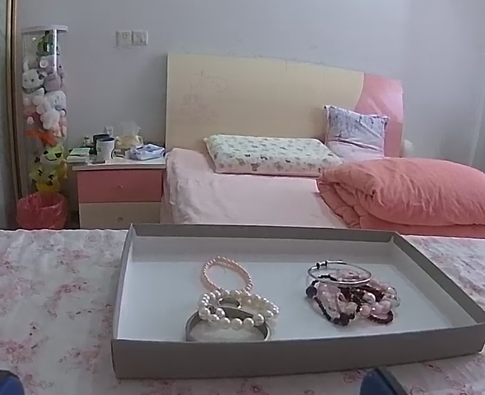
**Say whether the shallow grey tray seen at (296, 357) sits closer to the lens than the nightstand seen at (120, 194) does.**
yep

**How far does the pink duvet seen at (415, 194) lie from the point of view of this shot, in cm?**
roughly 130.1 cm

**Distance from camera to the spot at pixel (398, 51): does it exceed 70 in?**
yep

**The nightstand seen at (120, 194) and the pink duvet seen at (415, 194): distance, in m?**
roughly 1.385 m

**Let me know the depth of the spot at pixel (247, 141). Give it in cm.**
roughly 212.9 cm

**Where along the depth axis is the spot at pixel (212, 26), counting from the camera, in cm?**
roughly 219.9 cm

